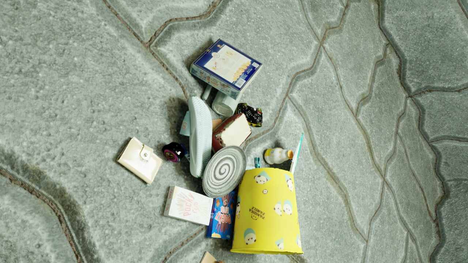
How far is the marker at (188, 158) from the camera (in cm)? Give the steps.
Edge pixels: (179, 144), (200, 177)
Actual size across the view ~ 12.2 cm
Apparent size = sqrt((200 - 179)**2 + (177 - 144)**2) = 39 px
Focal length ~ 340 px
Distance from the camera = focal length * actual size / apparent size = 340 * 12.2 / 39 = 106.4 cm
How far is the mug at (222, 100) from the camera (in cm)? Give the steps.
Edge pixels: (202, 95), (236, 108)
Actual size across the view ~ 12.2 cm
Apparent size = sqrt((236 - 202)**2 + (108 - 95)**2) = 36 px
Distance from the camera = focal length * actual size / apparent size = 340 * 12.2 / 36 = 115.2 cm
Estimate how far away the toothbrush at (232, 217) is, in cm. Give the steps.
Edge pixels: (234, 188), (230, 240)
Actual size across the view ~ 17.2 cm
Apparent size = sqrt((234 - 230)**2 + (240 - 188)**2) = 52 px
Distance from the camera = focal length * actual size / apparent size = 340 * 17.2 / 52 = 112.5 cm
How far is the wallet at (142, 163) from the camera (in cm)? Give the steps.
Edge pixels: (124, 148), (157, 171)
Actual size across the view ~ 10.9 cm
Apparent size = sqrt((157 - 124)**2 + (171 - 148)**2) = 40 px
Distance from the camera = focal length * actual size / apparent size = 340 * 10.9 / 40 = 92.7 cm
